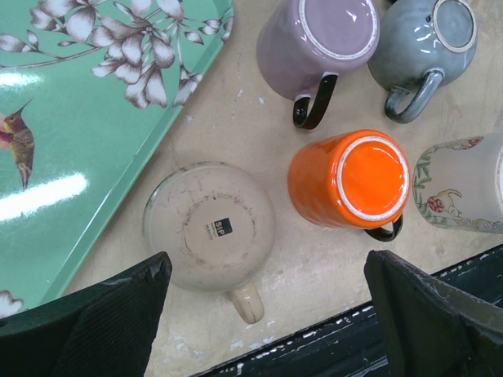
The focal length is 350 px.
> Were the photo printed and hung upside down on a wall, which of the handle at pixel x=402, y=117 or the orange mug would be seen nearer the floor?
the handle
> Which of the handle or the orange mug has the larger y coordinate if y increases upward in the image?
the handle
